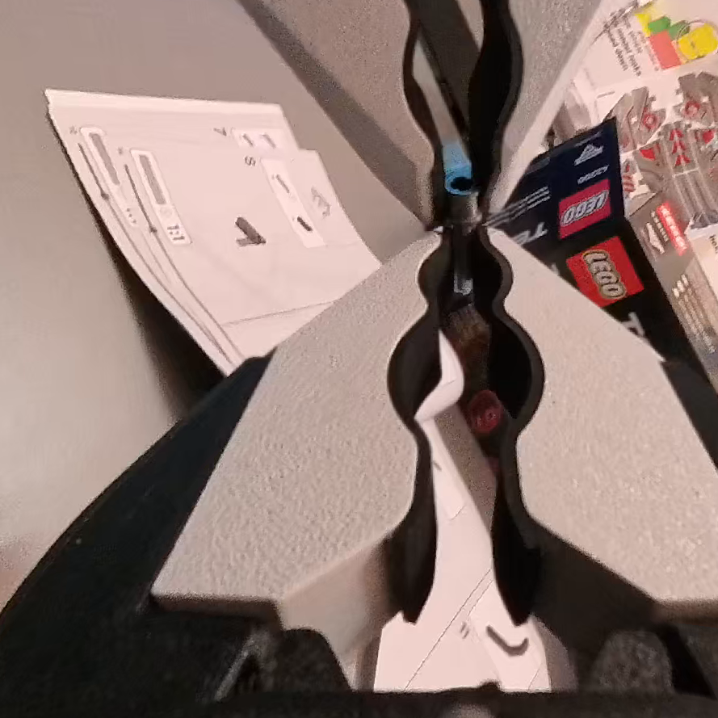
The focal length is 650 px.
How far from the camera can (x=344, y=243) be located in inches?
13.85

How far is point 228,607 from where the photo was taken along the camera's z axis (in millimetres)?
69

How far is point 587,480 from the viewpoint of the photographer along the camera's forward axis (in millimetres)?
75

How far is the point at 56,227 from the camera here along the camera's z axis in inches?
10.03

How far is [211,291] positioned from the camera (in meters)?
0.28

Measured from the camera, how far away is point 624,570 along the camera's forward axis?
0.07 m

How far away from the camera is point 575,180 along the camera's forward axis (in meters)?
0.33

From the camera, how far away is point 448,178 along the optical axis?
0.406 feet
